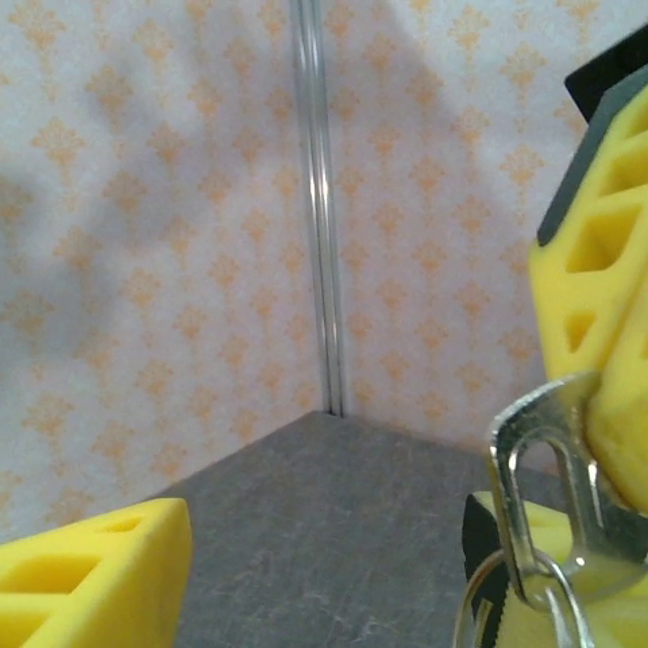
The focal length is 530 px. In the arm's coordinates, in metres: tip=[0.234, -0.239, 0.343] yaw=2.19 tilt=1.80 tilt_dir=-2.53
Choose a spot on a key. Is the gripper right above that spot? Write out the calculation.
Key: pixel (508, 473)
Spot straight below the gripper: below the image
Gap right in the image ~ 0.022 m
Gap up in the image ~ -0.031 m, ignoring height (the point only appears above the landing spot because of the viewpoint)
Image right, in the arm's axes = (cos(yaw), sin(yaw)) = (cos(2.19), sin(2.19)) = (-0.580, 0.814)
Image up, in the arm's axes = (-sin(yaw), cos(yaw)) = (-0.814, -0.580)
Move = gap right * image right + gap up * image up = 0.022 * (-0.580, 0.814) + (-0.031) * (-0.814, -0.580) = (0.012, 0.036) m
Goal = tip + move = (0.234, -0.239) + (0.012, 0.036) = (0.246, -0.203) m
Length of the move = sqrt(0.012**2 + 0.036**2) = 0.038 m
Lined up (within 0.02 m)? 0.038 >= 0.02, so no
